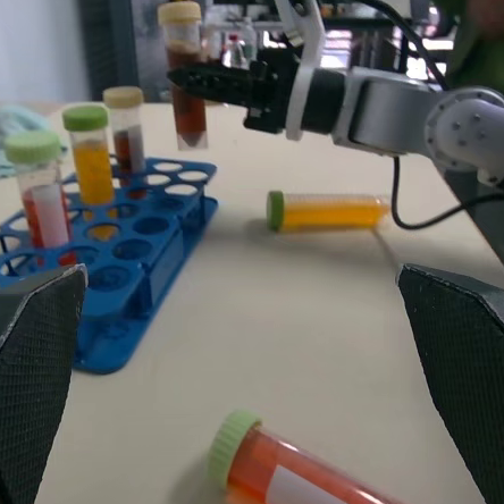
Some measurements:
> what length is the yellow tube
I'd say 10.8 centimeters.
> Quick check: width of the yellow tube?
Approximately 3.3 centimeters.
